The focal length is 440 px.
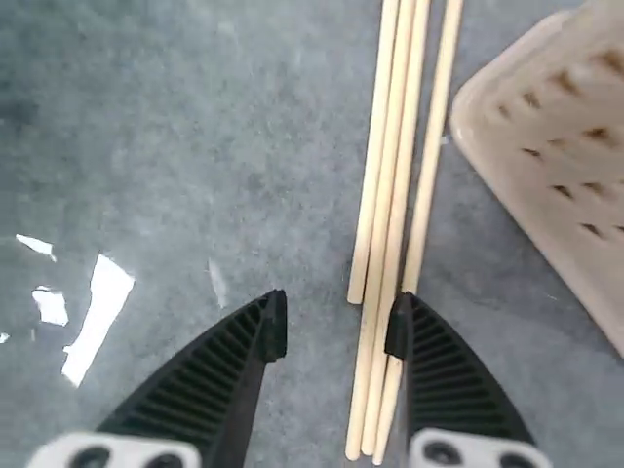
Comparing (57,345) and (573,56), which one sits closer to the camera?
(573,56)

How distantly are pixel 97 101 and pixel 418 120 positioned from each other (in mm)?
123

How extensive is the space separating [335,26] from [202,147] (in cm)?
7.0

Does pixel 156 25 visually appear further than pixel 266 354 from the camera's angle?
Yes

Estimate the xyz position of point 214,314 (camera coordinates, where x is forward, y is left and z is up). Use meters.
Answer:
(0.169, 0.041, -0.031)

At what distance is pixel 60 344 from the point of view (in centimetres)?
16.6

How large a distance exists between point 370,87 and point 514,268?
0.302 ft

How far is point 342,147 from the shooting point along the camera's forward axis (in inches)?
6.76

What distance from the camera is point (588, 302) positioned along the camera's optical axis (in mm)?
174

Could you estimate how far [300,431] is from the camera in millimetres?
171

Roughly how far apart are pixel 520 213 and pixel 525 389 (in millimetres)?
71

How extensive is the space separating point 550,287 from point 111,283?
0.171 metres

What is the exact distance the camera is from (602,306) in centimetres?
17.2

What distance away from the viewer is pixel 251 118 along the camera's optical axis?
170 mm

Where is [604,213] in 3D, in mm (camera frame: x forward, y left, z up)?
(129, -83, 6)

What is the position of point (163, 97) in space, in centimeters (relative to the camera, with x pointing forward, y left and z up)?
(16.8, 6.0, 5.2)

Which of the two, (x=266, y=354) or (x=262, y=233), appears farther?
(x=262, y=233)

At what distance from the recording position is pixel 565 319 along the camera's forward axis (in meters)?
0.177

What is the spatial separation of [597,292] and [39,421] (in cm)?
21.7

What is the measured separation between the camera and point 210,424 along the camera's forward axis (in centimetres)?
8.2

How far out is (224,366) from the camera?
0.097 metres
